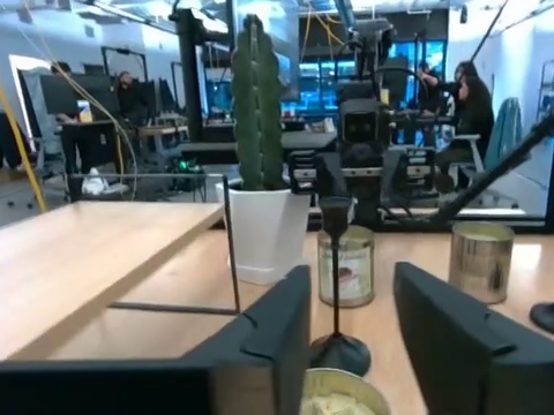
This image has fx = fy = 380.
Give a pixel on a jar, and its distance along the optical axis in centimetres. <339, 397>, 24.0 cm
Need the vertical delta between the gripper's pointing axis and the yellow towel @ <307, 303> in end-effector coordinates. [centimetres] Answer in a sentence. The camera can't see the yellow towel from here.
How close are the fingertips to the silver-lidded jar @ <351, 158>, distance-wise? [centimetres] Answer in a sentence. I'd need a view that shows the silver-lidded jar, and this one doesn't.
